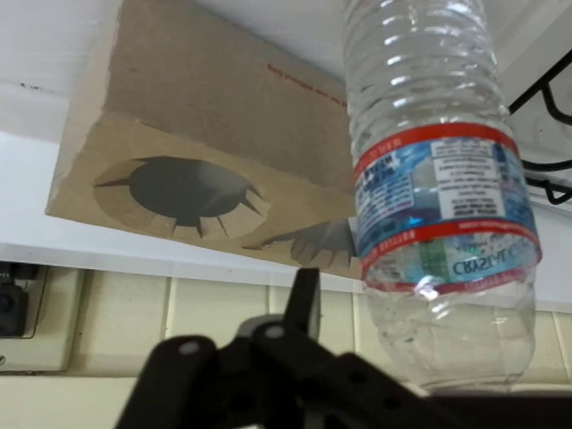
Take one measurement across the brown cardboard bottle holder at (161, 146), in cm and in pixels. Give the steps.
True size ≈ 11.9 cm
Edges: (201, 246), (246, 31)
Size in pixels = √((246 − 201)² + (246 − 31)²) = 220 px
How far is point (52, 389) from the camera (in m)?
0.323
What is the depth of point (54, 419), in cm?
31.8
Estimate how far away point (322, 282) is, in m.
0.411
